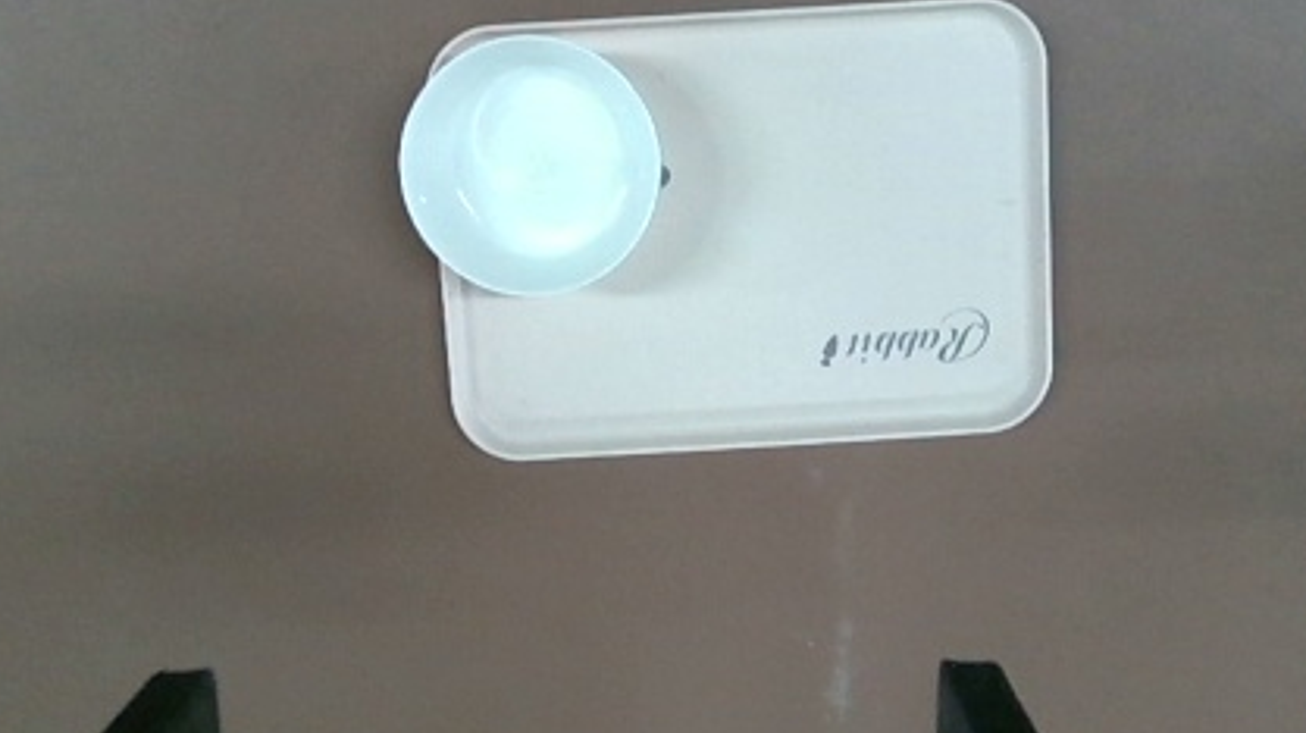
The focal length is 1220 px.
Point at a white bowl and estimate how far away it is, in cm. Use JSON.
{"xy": [530, 139], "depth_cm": 58.9}
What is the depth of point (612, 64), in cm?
60.0
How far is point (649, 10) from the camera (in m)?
0.60
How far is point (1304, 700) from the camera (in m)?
0.65
